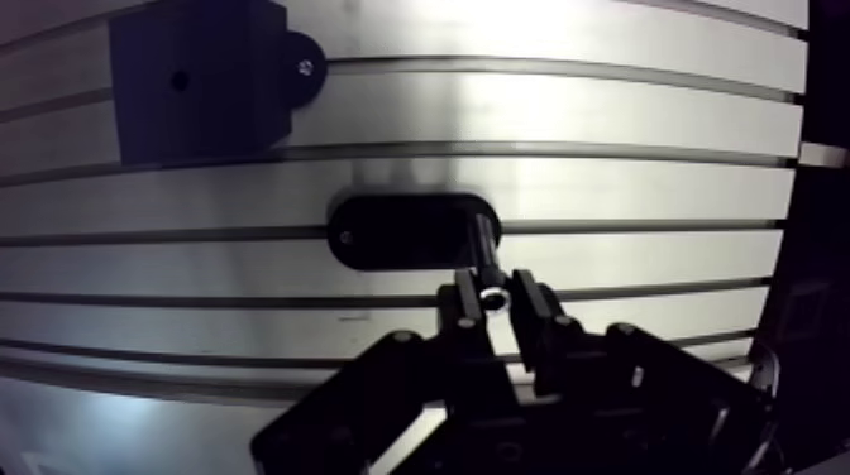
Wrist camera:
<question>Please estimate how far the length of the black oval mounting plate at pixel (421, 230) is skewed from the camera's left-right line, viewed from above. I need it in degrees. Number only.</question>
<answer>0</answer>
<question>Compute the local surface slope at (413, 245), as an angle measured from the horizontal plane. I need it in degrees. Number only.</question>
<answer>10</answer>
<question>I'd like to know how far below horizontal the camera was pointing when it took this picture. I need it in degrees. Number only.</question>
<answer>68</answer>
